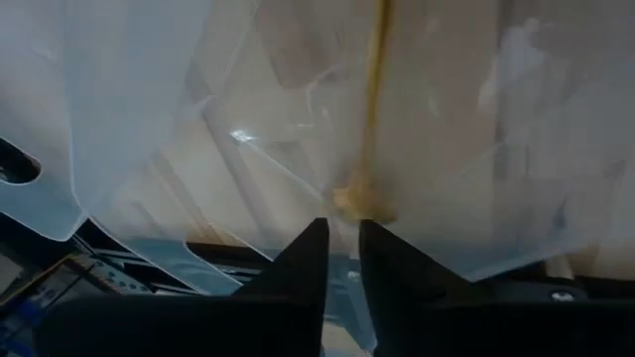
quick one: wrist camera frame, up or down for the fingers to point at the gold spoon at (374,109)
(A) down
(B) up
=> B
Which way must you shift to be aligned with the gold spoon at (374,109): left or right?
(A) left
(B) right
=> B
What is the remaining forward travel for the fingers to reach the gold spoon at (374,109), in inches? Round it.
=> 2 inches
